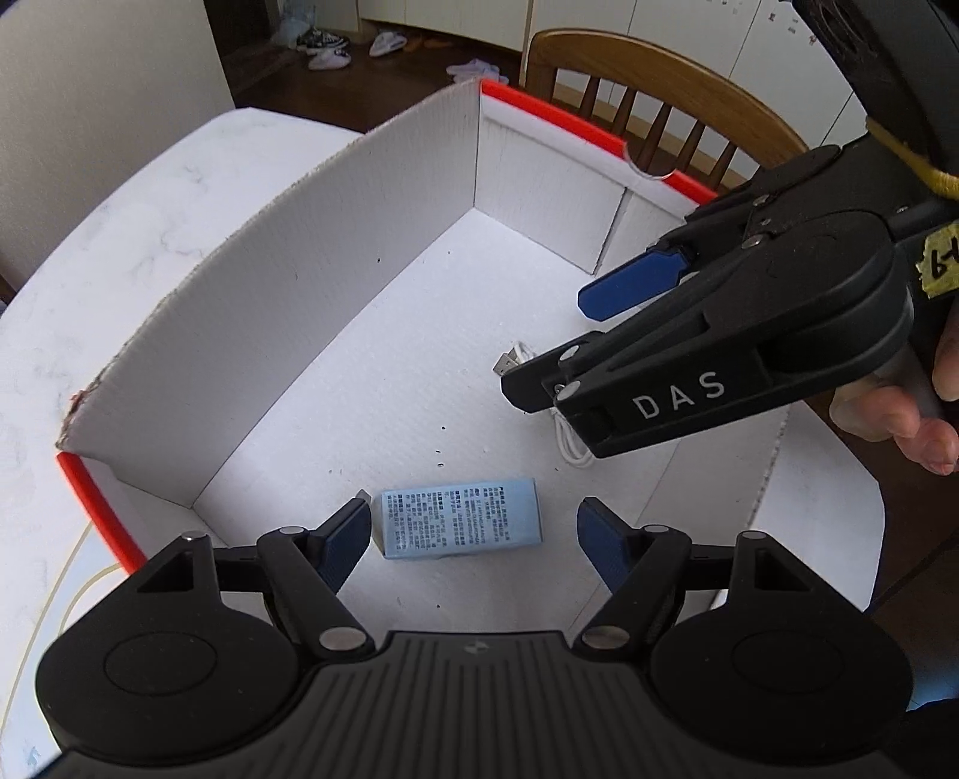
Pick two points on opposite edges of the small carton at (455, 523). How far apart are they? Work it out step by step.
Real span ≈ 3.2 cm
Edge pixels: (452, 485), (458, 555)
Span in pixels = √((458 − 452)² + (555 − 485)²) = 70 px
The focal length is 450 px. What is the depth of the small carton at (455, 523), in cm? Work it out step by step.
Distance from the camera = focal length × real span / span in pixels = 450 × 3.2 / 70 = 20.6 cm
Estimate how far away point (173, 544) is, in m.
0.08
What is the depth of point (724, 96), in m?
0.42
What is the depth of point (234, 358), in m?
0.19
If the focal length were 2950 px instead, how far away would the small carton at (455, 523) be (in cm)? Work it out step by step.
Distance from the camera = focal length × real span / span in pixels = 2950 × 3.2 / 70 = 134.9 cm
